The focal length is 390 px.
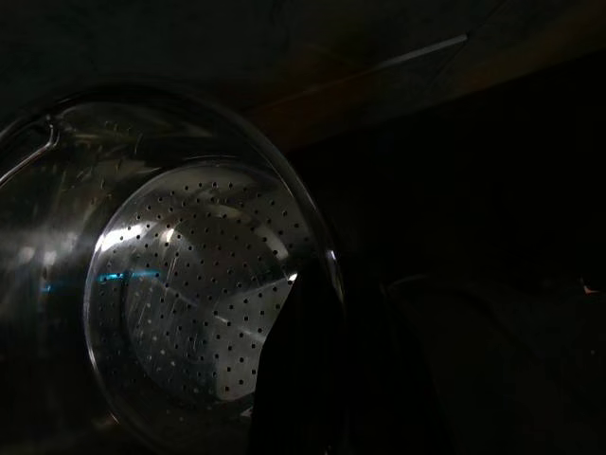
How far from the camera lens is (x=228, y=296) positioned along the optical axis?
0.173m

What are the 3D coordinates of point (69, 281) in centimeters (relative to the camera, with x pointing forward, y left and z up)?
(18.9, 11.7, -2.9)

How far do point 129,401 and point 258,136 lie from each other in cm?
16.0

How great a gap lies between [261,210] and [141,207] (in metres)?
0.063

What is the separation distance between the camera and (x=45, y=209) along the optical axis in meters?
0.174

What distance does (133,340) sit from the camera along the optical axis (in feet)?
0.619

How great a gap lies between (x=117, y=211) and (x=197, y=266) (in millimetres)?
52

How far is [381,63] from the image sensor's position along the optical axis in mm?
351

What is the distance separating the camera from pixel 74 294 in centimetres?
19.1

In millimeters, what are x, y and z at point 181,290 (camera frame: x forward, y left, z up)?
(178, 58, -32)

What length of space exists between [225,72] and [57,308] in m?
0.177

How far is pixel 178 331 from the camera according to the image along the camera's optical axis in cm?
17.8

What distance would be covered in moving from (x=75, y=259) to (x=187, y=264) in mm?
60

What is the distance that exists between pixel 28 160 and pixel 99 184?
0.097ft

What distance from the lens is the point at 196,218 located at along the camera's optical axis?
7.07 inches

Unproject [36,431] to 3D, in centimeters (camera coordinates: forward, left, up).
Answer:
(17.0, 12.0, -9.4)

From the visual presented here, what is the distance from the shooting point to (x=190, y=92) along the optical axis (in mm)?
108

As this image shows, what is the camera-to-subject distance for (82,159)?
0.169 metres
